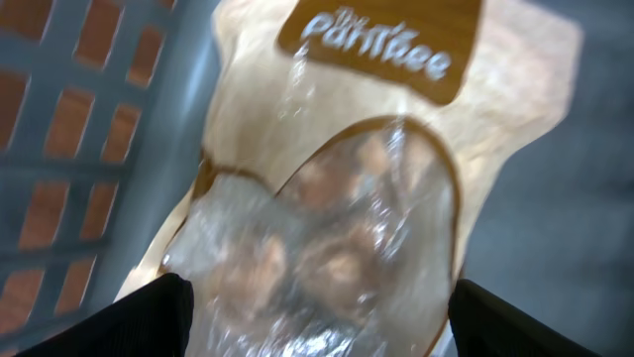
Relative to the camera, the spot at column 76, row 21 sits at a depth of one hundred ten millimetres.
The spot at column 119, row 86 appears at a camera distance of one hundred thirty-three millimetres.
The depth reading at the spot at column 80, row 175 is one hundred thirty millimetres.
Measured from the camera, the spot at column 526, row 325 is sixty-six millimetres away.
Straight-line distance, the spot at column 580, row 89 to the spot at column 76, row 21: one hundred ninety-seven millimetres.
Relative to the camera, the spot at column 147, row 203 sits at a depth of one hundred sixty-one millimetres.
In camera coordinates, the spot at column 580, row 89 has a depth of one hundred thirty-five millimetres.
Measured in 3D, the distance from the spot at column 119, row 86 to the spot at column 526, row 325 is one hundred fifty-nine millimetres.
